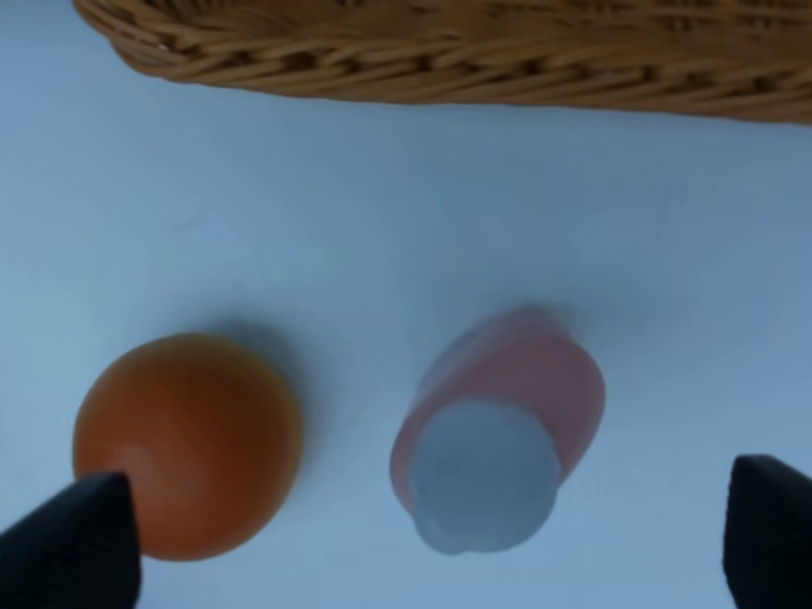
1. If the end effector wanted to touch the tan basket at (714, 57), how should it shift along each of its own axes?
Right 7.2 cm, up 5.9 cm, forward 9.9 cm
